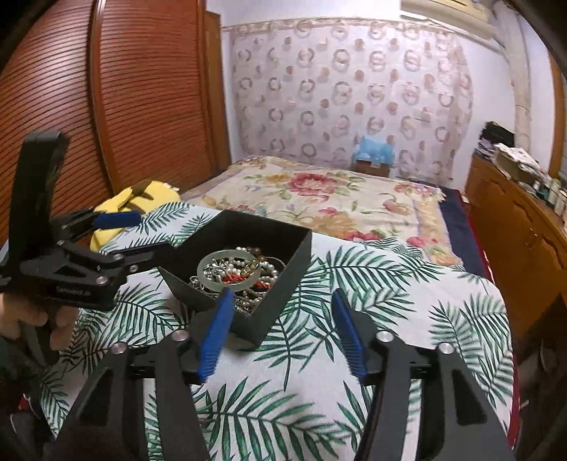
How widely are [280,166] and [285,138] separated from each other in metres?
0.854

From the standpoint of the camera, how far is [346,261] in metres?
0.278

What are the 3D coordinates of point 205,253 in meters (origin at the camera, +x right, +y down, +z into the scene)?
(-0.102, 0.018, 0.274)

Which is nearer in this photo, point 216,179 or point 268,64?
point 216,179

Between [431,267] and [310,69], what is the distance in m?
2.014

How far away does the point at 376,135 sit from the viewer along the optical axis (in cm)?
168.3

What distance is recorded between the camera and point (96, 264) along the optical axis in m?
0.097

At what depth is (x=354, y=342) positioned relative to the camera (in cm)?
7.3

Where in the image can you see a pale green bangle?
(209, 264)

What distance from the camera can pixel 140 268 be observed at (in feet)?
0.411

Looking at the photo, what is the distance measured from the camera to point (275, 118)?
6.311ft

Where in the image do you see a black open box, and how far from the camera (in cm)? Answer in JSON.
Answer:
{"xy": [244, 227], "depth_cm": 28.7}

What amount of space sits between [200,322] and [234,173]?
1.254m

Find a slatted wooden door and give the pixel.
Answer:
[106, 106]

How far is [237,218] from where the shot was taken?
0.287 meters

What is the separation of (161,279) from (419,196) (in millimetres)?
1229

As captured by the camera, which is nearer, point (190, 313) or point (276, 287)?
point (276, 287)

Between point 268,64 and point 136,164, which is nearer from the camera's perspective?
point 136,164

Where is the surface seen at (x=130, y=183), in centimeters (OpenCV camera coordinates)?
(-69.4, -25.3, 80.0)

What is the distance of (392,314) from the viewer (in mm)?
207
